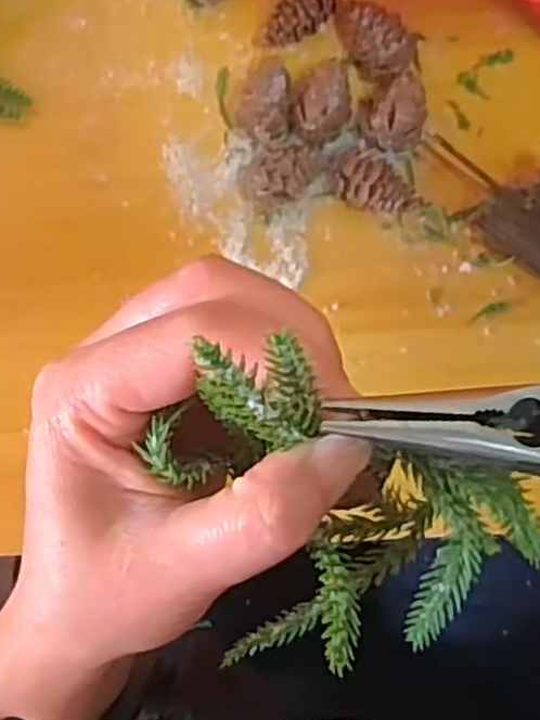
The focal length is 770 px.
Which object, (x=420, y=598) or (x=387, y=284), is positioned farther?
(x=387, y=284)

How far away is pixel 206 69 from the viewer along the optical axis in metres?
0.370

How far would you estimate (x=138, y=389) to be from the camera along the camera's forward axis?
0.164 meters

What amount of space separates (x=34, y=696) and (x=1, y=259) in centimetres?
21.7

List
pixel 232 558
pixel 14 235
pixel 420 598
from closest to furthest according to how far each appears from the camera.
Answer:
pixel 232 558 < pixel 420 598 < pixel 14 235

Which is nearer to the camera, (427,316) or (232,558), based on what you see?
(232,558)

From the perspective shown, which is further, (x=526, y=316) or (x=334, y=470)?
(x=526, y=316)

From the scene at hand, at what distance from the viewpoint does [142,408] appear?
0.166 m

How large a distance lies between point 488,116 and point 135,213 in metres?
0.159

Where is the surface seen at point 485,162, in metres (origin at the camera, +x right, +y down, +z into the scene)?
(0.091, -0.082, 0.379)

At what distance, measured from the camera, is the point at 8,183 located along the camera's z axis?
1.169 feet

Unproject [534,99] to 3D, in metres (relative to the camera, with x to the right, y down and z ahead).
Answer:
(0.110, -0.107, 0.379)

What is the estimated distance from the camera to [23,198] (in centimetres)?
35.6

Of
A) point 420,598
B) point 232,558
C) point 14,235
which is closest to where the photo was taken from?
point 232,558

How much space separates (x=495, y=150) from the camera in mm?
379

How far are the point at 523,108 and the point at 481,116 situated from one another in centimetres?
1.7

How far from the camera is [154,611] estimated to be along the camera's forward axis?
169mm

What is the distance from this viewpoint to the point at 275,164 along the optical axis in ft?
1.134

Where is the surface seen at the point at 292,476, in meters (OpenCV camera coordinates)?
(0.004, 0.025, 0.159)

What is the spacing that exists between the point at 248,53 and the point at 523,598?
29.1 centimetres

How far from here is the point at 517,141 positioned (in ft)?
1.245

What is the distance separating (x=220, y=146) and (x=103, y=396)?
0.736ft

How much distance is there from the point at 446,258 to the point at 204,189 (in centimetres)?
11.2
